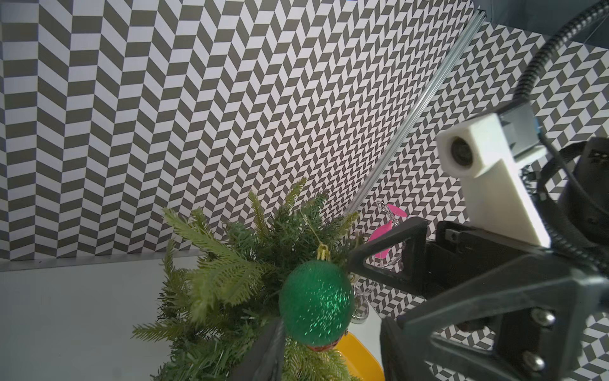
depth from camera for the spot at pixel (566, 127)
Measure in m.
0.531 m.

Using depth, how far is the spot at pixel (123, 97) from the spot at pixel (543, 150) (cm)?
49.6 cm.

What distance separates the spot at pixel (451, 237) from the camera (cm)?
17.1 cm.

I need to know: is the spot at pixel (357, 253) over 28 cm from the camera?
No.

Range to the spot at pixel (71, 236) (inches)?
15.9 in.

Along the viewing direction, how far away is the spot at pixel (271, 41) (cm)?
38.9 cm.

